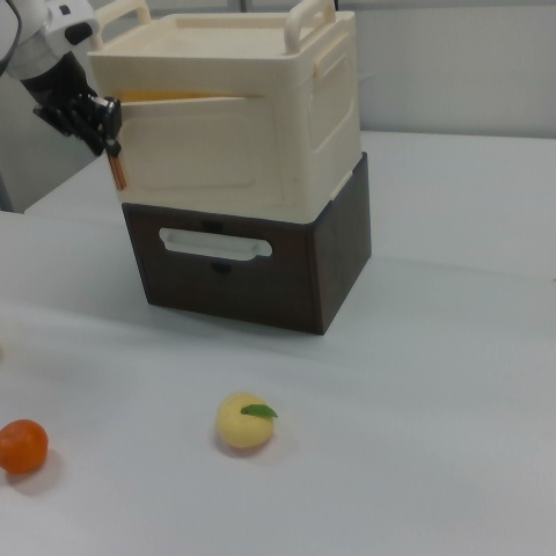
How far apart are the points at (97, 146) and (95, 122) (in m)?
0.067
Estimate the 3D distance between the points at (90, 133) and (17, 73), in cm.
16.9
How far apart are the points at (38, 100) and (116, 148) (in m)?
0.136
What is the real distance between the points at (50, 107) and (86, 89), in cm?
5.1
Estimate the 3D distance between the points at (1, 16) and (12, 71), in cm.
11.1
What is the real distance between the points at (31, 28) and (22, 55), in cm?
3.3
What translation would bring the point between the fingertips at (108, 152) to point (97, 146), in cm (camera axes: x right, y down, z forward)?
-1.4, -0.8, -0.3
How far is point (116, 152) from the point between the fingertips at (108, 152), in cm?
2.5
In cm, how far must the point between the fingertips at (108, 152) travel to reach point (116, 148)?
3.1
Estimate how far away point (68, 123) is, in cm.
95.8
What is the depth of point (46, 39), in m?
0.827
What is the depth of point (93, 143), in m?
1.010
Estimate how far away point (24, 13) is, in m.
0.798
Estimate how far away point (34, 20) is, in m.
0.810
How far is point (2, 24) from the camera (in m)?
0.745
